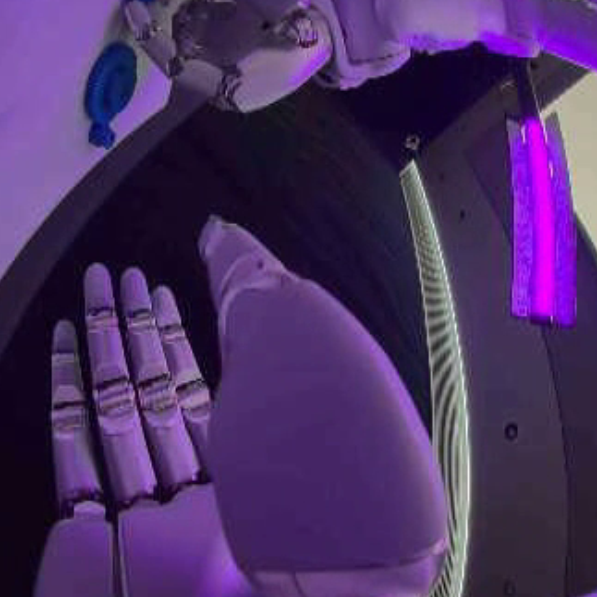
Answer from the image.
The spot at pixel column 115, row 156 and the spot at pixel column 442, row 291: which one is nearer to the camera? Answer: the spot at pixel column 115, row 156
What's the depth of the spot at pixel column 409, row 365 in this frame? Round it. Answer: around 5ft
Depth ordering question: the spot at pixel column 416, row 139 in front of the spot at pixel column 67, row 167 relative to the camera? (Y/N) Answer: N
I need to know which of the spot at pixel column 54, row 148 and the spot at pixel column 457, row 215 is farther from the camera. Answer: the spot at pixel column 457, row 215
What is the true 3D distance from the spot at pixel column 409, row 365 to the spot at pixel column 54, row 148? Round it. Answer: around 6ft
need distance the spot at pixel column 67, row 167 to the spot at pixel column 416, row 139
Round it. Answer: around 12ft
